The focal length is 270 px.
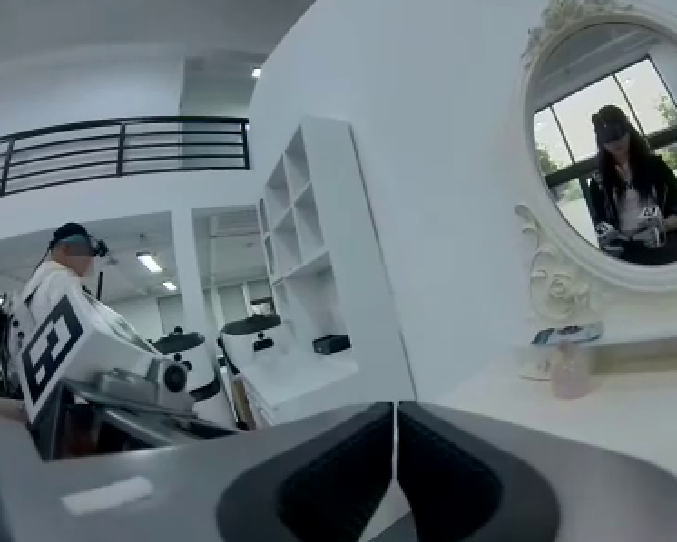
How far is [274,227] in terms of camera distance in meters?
1.707

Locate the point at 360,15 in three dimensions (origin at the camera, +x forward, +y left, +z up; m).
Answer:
(1.099, -0.048, 1.311)

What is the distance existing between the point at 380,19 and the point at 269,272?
1655 mm

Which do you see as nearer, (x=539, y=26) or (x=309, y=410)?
(x=539, y=26)

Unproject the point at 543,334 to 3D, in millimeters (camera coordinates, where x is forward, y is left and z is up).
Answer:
(497, -452, -149)

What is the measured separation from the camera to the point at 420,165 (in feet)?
3.031

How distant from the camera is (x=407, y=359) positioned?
116.0 centimetres

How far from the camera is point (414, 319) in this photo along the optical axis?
3.568 ft

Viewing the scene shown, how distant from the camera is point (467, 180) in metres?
0.749

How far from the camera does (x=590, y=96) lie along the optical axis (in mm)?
391

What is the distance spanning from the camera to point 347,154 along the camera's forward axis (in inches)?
49.27

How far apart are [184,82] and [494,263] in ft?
16.150

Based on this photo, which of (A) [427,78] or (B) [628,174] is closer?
(B) [628,174]

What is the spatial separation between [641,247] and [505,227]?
352mm

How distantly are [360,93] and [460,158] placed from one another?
2.390 ft

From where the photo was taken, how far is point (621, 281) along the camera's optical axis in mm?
376

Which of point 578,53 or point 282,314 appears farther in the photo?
point 282,314

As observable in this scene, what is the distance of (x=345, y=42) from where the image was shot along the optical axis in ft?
4.096

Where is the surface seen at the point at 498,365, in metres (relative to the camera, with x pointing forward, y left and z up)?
(0.647, -0.429, -0.267)

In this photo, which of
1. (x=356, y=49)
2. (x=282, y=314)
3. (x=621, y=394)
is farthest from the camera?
(x=282, y=314)

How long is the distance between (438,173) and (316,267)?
0.811 m

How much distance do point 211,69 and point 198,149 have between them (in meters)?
1.735

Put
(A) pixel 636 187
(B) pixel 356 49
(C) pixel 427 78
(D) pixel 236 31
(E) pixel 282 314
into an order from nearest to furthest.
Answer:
(A) pixel 636 187, (C) pixel 427 78, (B) pixel 356 49, (E) pixel 282 314, (D) pixel 236 31
